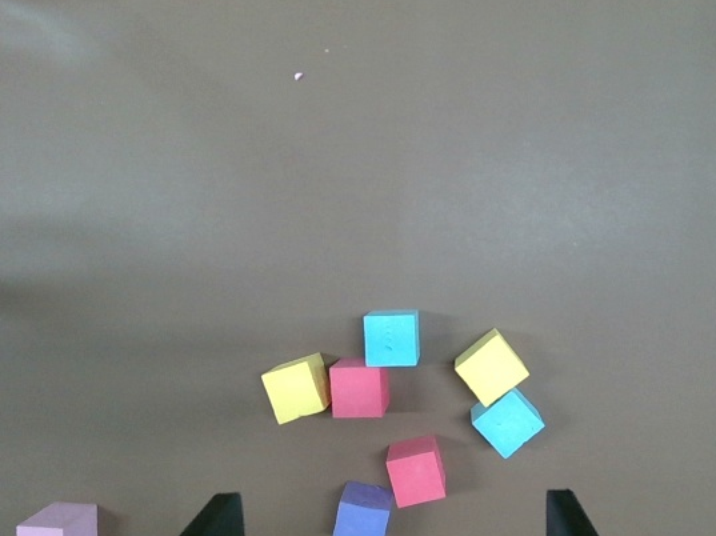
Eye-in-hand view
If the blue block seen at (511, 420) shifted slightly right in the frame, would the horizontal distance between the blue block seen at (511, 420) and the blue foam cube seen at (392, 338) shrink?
no
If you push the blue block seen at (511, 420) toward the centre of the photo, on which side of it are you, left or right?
right
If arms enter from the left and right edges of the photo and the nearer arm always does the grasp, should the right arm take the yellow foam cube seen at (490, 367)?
yes
